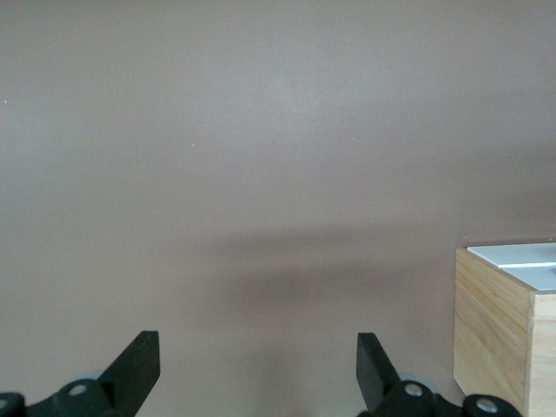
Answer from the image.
Should you shift left or right to be lined up with the box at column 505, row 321? Tell me briefly.
Going by the photo, right.
If we only count the gripper's forward direction, how far is the box from the fingertips in m? Round it. Tell me briefly.
0.29 metres forward.
